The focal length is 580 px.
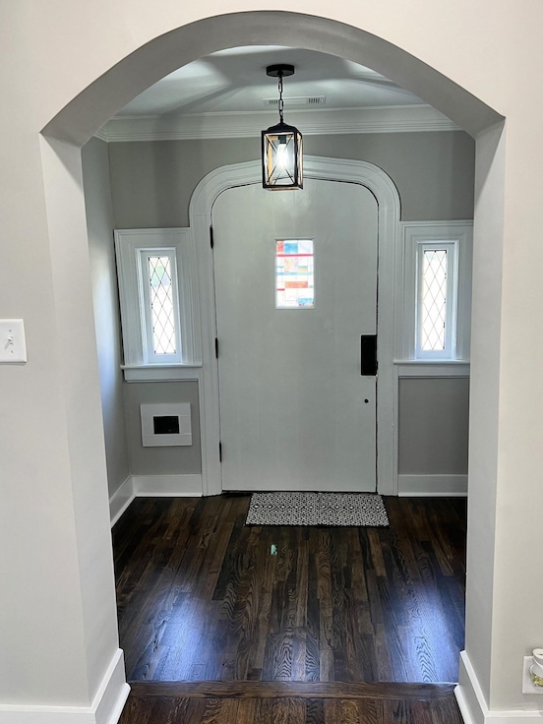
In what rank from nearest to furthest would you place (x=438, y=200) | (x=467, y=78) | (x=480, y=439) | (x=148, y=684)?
(x=467, y=78) < (x=480, y=439) < (x=148, y=684) < (x=438, y=200)

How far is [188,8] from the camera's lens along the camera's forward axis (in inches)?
59.2

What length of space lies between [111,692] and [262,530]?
151 centimetres

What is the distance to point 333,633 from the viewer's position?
248cm

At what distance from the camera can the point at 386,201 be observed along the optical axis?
3.53 meters

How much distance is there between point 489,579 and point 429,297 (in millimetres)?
2182

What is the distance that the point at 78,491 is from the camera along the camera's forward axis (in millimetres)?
1831

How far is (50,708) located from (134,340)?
90.6 inches

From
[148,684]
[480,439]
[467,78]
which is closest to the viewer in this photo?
[467,78]

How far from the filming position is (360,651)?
7.74 ft

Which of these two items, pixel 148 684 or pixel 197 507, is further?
pixel 197 507

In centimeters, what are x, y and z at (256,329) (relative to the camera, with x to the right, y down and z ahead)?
(-10, -21, 374)

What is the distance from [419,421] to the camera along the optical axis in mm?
3767

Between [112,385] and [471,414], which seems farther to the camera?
[112,385]

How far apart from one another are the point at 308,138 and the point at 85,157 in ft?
4.33

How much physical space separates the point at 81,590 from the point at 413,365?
246 cm

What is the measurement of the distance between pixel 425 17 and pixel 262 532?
276cm

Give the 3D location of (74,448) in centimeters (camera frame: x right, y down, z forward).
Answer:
(-61, 26, 180)

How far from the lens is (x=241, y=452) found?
3894 mm

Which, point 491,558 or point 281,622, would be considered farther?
point 281,622

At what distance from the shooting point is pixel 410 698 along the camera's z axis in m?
2.08

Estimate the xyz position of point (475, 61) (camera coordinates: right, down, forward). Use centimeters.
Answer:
(54, -80, 151)

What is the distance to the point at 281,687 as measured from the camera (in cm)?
217
